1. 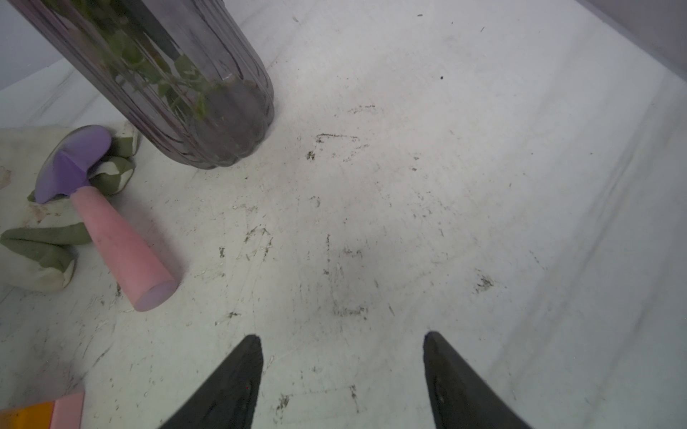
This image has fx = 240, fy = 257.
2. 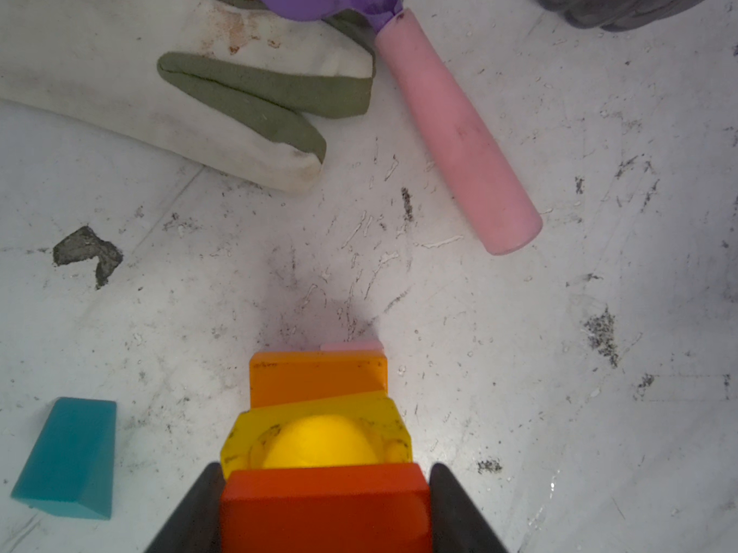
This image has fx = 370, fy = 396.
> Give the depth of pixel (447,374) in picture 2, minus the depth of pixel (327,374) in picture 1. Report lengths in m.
0.047
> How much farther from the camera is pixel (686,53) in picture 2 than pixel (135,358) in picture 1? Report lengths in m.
0.030
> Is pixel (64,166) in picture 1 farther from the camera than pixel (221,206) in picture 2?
Yes
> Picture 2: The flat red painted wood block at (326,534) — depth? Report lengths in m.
0.075
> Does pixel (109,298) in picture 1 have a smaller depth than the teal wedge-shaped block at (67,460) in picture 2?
No
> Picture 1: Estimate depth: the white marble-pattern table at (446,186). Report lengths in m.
0.169
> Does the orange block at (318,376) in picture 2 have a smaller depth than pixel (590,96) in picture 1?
Yes
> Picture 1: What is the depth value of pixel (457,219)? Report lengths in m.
0.161
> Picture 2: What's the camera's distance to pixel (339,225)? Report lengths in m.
0.177
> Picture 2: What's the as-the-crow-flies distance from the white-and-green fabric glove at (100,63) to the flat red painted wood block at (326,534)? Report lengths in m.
0.190
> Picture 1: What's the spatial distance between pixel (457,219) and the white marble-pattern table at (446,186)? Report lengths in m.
0.023
